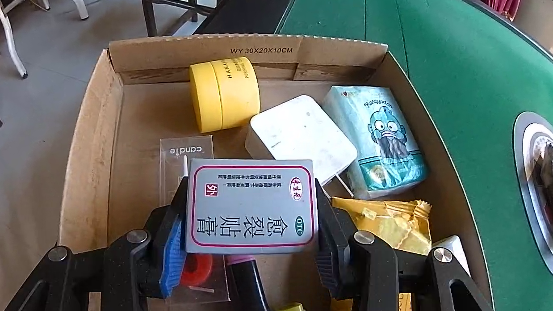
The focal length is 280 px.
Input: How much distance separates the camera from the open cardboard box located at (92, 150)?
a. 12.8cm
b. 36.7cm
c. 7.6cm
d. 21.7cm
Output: a.
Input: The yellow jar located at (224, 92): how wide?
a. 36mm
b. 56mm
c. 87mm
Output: a.
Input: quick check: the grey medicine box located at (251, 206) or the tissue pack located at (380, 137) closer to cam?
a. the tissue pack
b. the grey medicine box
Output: b.
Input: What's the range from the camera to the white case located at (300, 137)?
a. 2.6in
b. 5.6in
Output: b.
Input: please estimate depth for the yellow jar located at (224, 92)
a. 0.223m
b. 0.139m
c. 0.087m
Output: b.
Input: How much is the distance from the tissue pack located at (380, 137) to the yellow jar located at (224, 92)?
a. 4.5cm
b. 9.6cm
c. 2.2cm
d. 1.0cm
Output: b.
